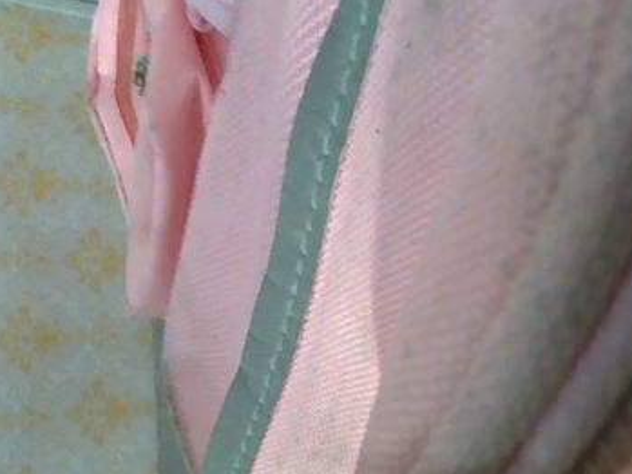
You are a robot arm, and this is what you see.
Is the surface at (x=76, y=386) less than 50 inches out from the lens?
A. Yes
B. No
A
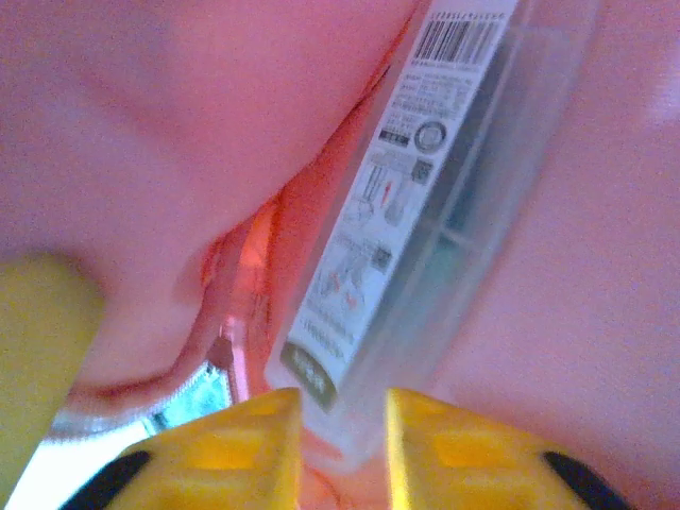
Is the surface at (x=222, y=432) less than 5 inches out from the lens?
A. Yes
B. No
A
